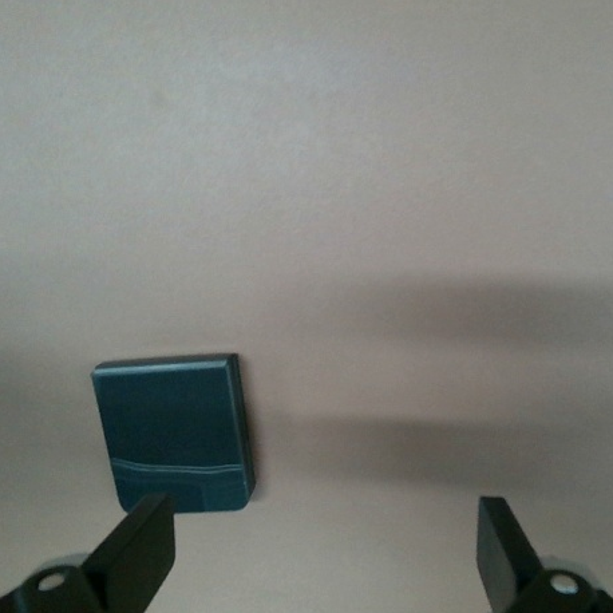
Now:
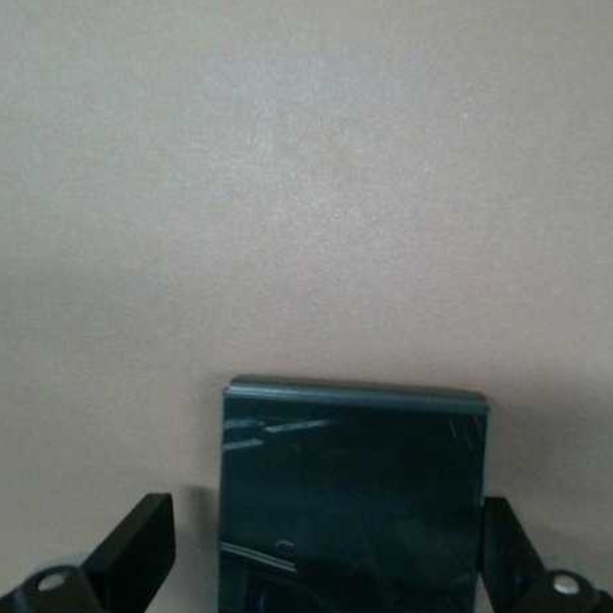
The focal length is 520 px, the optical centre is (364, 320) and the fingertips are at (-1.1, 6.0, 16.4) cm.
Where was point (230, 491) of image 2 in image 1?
[111, 437]
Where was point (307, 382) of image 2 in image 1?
[143, 360]
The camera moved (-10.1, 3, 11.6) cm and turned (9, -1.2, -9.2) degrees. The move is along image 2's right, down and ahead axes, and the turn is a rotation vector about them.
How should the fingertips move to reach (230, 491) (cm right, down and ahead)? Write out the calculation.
Same point in image 1: (111, 437)
Lens distortion: small
Without the rotation = (111, 437) rotated by (-9, 1.2, 9.2) degrees = (91, 481)
Parallax in x = 91 - 230 = -139 px
Pixels from centre = 91 - 364 = -273 px
Depth = (focal length * move right - pixels from centre * move ahead) / parallax = (520 * (-10.1) - (-273) * 11.6) / (-139) = (-5252 - (-3166.8)) / (-139) = -2085.2 / (-139) = 15.0 cm
Right of the camera = (x - centre x) * depth / focal length = (230 - 364) * 15.0 / 520 = -3.9 cm
Down from the camera = (y - centre y) * depth / focal length = (491 - 320) * 15.0 / 520 = 4.9 cm
From the fingertips = (right, down, depth) - fingertips = (-3.9, 4.9, 15.0) - (-1.1, 6.0, 16.4) = (-2.8, -1.1, -1.4) cm
Between the fingers? maybe
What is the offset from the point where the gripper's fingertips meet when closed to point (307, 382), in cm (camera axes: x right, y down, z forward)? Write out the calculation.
Same point in image 1: (143, 360)
Lens distortion: small
Without the rotation = (143, 360) rotated by (-9, 1.2, 9.2) degrees = (141, 407)
Parallax in x = 141 - 307 = -166 px
Pixels from centre = 141 - 364 = -223 px
Depth = (focal length * move right - pixels from centre * move ahead) / parallax = (520 * (-10.1) - (-223) * 11.6) / (-166) = (-5252 - (-2586.8)) / (-166) = -2665.2 / (-166) = 16.1 cm
Right of the camera = (x - centre x) * depth / focal length = (307 - 364) * 16.1 / 520 = -1.8 cm
Down from the camera = (y - centre y) * depth / focal length = (382 - 320) * 16.1 / 520 = 1.9 cm
From the fingertips = (right, down, depth) - fingertips = (-1.8, 1.9, 16.1) - (-1.1, 6.0, 16.4) = (-0.7, -4.1, -0.3) cm
Between the fingers? no
